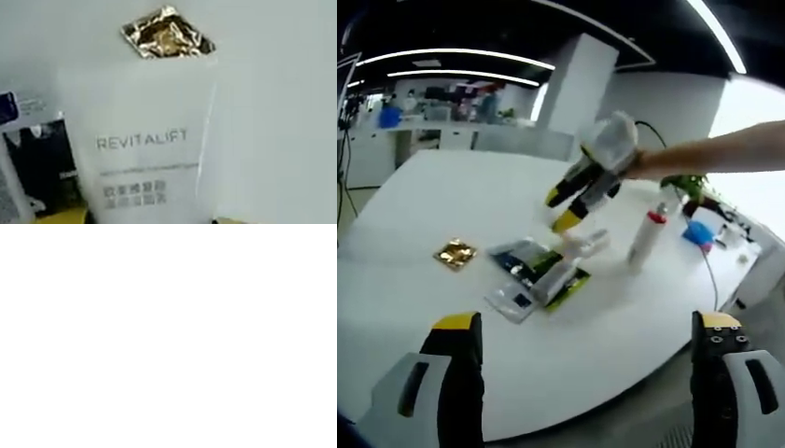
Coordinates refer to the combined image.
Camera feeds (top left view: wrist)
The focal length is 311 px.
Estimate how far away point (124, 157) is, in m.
0.11
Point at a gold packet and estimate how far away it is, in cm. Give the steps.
Location: (166, 33)
Opposite edges: (124, 36), (197, 30)
Span in pixels = sqrt((197 - 124)**2 + (36 - 30)**2) = 73 px
Physical span ~ 6.8 cm
Distance = focal length * physical span / span in pixels = 311 * 6.8 / 73 = 29.0 cm
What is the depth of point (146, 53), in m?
0.25
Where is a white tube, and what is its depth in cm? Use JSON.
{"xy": [139, 157], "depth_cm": 10.6}
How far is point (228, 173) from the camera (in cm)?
21.8
